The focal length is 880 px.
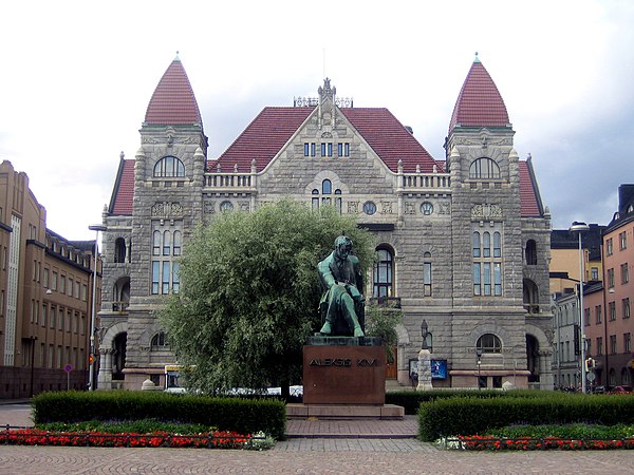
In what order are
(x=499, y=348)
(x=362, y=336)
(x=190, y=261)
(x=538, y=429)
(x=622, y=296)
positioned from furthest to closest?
(x=622, y=296) → (x=499, y=348) → (x=190, y=261) → (x=362, y=336) → (x=538, y=429)

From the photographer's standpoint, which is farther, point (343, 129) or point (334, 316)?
point (343, 129)

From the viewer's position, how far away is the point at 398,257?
2436 inches

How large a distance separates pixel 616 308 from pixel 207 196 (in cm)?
3750

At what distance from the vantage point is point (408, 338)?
61.4m

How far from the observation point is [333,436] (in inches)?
901

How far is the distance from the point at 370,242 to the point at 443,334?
19978 millimetres

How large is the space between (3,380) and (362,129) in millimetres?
32865

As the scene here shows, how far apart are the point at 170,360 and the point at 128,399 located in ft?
129

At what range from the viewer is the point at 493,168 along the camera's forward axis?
207 ft

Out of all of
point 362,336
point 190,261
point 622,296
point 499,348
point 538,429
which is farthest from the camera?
point 622,296

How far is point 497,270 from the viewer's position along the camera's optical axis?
62.1m

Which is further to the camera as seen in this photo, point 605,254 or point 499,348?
point 605,254

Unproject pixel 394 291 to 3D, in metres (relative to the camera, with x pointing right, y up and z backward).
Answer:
(5.44, -3.81, -61.97)

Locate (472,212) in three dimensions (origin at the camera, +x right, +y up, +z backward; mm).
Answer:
(11009, 1754, -62500)

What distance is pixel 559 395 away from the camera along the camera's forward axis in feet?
82.2

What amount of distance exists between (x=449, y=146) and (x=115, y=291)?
27.3 metres

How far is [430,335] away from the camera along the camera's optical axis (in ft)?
201

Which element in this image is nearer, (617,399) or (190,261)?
(617,399)

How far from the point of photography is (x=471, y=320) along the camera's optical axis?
6122cm

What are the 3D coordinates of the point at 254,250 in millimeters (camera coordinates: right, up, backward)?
(-2749, -578, -38688)

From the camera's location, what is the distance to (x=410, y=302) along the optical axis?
202 feet

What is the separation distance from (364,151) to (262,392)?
2898cm
